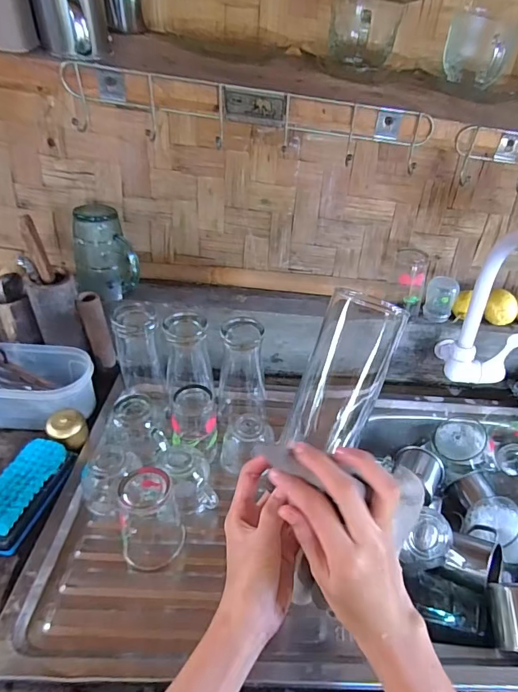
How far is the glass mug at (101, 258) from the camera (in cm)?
64.5
